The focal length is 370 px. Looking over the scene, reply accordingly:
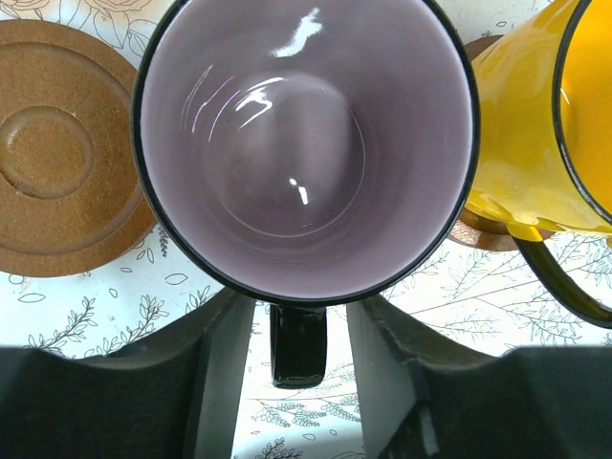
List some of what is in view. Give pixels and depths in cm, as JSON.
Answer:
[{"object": "mauve cup", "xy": [306, 143], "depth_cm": 14.0}, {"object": "empty brown coaster", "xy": [57, 154], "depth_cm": 16.5}]

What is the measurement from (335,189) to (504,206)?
0.067m

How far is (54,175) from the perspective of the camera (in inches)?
6.50

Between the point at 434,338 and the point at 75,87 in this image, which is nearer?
the point at 434,338

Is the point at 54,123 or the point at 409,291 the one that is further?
the point at 409,291

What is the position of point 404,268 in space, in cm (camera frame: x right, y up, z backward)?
(2.5, -0.9, -9.7)

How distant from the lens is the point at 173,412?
0.063 meters

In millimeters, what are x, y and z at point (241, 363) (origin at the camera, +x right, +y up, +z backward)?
(-23, -44, -125)

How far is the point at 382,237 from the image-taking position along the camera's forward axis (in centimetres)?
11.2

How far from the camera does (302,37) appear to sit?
4.40 inches

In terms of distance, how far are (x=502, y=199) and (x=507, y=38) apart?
2.32 inches

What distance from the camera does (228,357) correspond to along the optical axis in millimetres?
104

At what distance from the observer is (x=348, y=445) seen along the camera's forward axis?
0.666 ft

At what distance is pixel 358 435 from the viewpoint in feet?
0.667

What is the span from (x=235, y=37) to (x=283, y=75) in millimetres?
26

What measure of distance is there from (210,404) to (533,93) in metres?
0.123

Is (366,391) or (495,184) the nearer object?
(366,391)

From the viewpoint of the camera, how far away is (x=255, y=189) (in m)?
0.139
